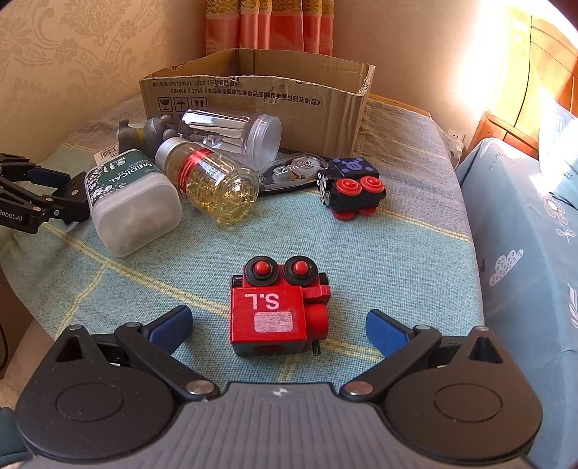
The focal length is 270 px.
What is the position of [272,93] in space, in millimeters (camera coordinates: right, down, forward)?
(-6, -142, 220)

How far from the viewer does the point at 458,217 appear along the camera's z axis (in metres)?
0.22

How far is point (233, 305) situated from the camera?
128mm

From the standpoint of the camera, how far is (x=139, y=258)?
0.18m

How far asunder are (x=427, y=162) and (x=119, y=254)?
1.102ft

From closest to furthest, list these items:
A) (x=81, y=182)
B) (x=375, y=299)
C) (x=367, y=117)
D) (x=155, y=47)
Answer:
(x=375, y=299) < (x=81, y=182) < (x=367, y=117) < (x=155, y=47)

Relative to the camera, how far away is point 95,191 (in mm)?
160

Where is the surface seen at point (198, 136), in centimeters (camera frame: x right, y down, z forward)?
(-7.5, -10.3, 22.7)

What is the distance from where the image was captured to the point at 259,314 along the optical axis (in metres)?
0.12

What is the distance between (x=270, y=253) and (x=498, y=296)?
2.015ft

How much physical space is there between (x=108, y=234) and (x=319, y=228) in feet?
0.50

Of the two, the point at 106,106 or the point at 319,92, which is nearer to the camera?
the point at 319,92

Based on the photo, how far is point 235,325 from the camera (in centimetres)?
12.2

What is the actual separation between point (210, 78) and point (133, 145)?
100 mm

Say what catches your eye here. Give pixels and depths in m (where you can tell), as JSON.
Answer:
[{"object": "black toy block", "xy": [352, 191], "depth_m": 0.188}, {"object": "clear empty jar", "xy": [235, 133]}, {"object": "tape dispenser", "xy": [292, 169], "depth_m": 0.230}, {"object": "red toy train block", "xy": [276, 314], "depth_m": 0.126}, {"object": "capsule jar", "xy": [209, 180], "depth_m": 0.172}]

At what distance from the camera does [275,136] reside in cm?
23.3

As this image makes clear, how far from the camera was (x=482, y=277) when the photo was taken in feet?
1.88

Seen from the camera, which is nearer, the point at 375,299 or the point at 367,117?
the point at 375,299
